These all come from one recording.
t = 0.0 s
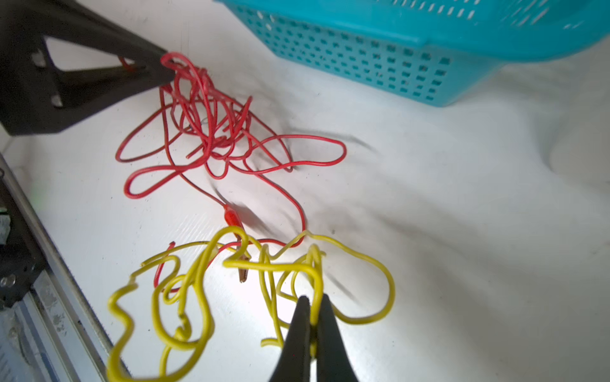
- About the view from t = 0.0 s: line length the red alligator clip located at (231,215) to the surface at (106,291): 17.3 cm
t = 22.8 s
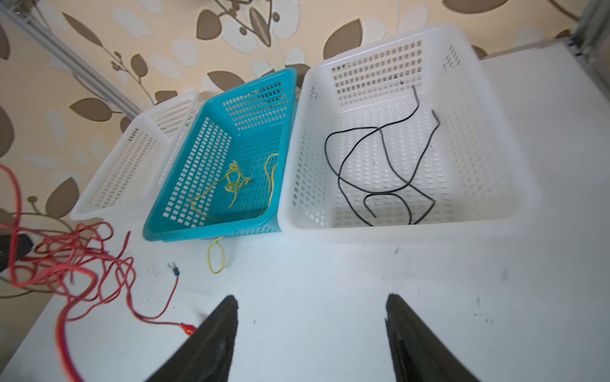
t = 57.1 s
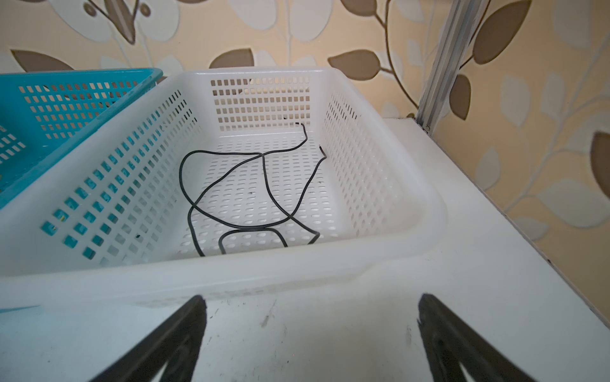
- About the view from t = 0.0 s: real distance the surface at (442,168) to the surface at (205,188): 23.2 cm
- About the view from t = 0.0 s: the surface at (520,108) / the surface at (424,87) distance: 8.6 cm
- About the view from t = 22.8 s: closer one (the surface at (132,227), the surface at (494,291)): the surface at (494,291)
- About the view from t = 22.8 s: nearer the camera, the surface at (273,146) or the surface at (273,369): the surface at (273,369)
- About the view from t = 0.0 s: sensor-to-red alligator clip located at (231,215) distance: 21.1 cm
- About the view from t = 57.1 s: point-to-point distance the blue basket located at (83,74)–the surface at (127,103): 18.2 cm
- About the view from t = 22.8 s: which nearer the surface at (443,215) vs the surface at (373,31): the surface at (443,215)
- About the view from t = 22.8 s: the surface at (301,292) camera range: 31.9 cm
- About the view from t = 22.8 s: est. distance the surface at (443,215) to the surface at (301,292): 22.7 cm
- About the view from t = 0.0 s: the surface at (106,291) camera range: 23.8 cm
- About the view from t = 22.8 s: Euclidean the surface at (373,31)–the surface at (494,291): 47.0 cm
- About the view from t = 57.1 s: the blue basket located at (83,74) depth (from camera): 33.4 cm
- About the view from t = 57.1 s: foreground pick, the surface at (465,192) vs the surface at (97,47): the surface at (465,192)
